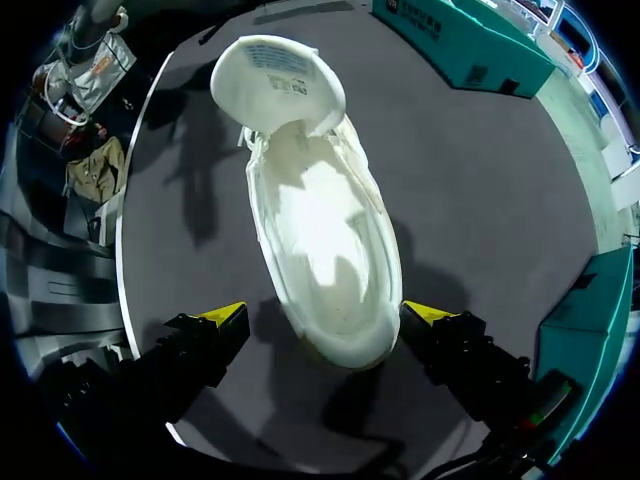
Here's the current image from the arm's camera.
Does the point at [435, 390] sit beyond the 0.07 meters mark from the camera?
A: No
B: Yes
B
In this picture, how far from the camera is the point at [478, 115]?
A: 0.154 meters
B: 0.233 meters
B
How much is the distance from the point at [480, 292] to the point at [185, 267]?
A: 0.199 meters
B: 0.112 meters
C: 0.624 meters
D: 0.353 meters
D
Between the point at [225, 174] and the point at [480, 292], which is further from where the shot was taken?
A: the point at [225, 174]
B: the point at [480, 292]
A
